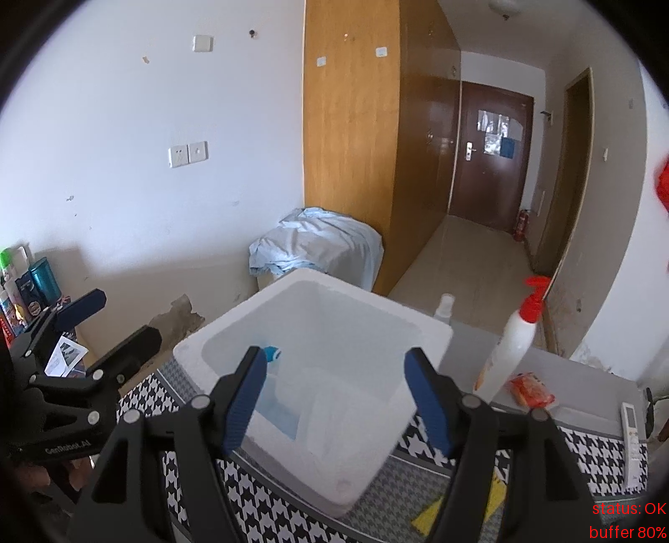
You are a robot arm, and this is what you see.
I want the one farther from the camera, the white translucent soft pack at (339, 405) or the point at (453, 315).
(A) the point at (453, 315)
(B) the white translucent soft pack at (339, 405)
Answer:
(A)
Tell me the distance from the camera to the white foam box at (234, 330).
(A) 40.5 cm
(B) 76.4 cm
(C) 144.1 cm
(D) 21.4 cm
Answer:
(D)
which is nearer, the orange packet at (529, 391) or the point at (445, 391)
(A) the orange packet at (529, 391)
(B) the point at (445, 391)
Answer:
(B)
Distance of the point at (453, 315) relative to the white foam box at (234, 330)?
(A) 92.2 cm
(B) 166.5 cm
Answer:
(B)
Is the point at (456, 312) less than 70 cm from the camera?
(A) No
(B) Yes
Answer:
(A)
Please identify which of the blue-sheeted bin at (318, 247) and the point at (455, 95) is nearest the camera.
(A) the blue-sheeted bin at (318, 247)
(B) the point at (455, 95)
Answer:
(A)
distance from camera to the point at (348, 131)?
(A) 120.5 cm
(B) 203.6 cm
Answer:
(A)
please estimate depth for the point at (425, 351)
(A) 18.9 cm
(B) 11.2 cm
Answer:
(A)
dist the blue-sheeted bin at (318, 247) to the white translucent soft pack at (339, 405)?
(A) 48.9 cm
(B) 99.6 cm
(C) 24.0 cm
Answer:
(B)
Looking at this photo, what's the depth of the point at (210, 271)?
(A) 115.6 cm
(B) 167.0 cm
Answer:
(A)
